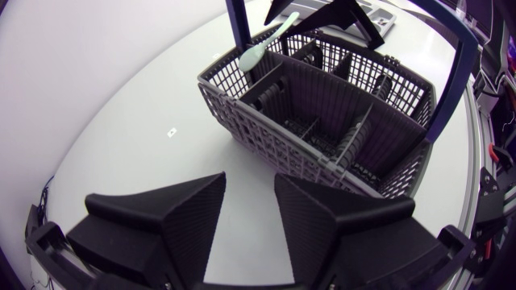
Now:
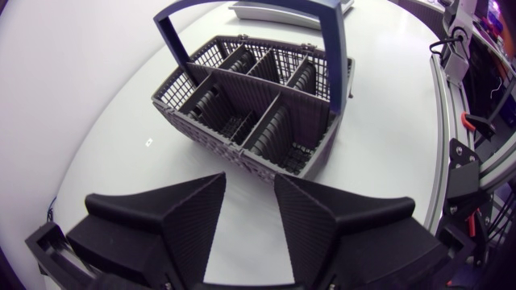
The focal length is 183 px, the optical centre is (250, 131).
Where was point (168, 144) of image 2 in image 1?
[199, 138]
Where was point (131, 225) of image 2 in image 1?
on the gripper
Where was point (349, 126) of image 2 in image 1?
hidden
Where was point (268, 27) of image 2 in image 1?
hidden
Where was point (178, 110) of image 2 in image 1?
[239, 100]
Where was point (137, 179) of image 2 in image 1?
[154, 174]
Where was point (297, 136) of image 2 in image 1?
[362, 145]
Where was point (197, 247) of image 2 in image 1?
on the gripper
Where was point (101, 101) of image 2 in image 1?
[115, 81]
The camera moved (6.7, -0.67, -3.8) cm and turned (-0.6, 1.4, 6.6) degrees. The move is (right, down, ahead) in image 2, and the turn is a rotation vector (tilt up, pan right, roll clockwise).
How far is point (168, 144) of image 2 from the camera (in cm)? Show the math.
Match in image 1: (199, 138)
Lens distortion: too large to triangulate
Depth by eye ~ 32.9 cm
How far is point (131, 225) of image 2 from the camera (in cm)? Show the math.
Match in image 1: it moves with the camera, so can't triangulate
Depth by eye ~ 3.6 cm
